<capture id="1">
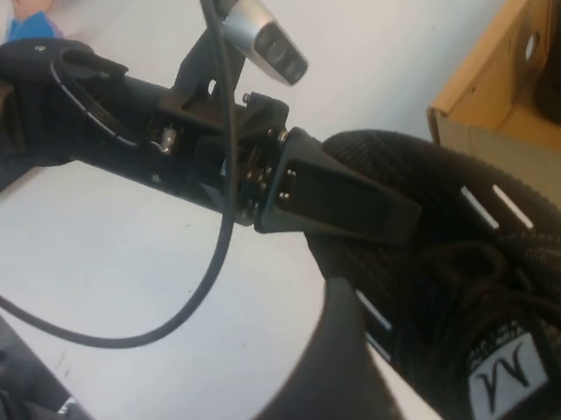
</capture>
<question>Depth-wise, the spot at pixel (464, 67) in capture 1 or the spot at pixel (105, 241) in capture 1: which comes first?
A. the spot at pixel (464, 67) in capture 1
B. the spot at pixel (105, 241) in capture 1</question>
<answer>A</answer>
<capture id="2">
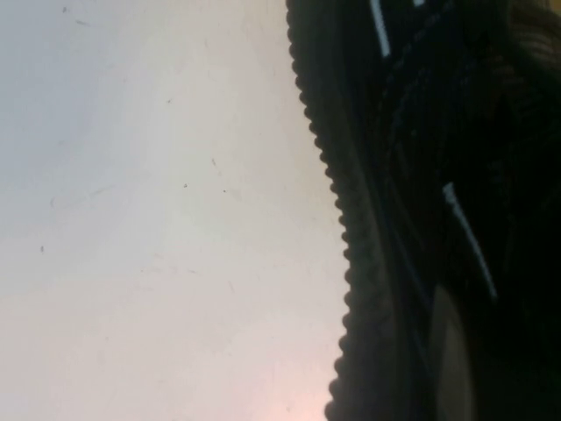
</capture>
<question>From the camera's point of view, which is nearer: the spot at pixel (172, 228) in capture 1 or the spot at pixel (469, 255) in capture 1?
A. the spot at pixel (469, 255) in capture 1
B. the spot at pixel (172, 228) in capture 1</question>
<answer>A</answer>
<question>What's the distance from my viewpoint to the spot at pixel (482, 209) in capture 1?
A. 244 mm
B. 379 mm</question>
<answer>A</answer>
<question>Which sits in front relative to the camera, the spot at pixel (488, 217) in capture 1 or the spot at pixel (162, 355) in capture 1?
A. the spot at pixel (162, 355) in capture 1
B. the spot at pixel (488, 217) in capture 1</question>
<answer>B</answer>
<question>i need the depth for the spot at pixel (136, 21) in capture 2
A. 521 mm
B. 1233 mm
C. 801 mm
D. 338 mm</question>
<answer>D</answer>
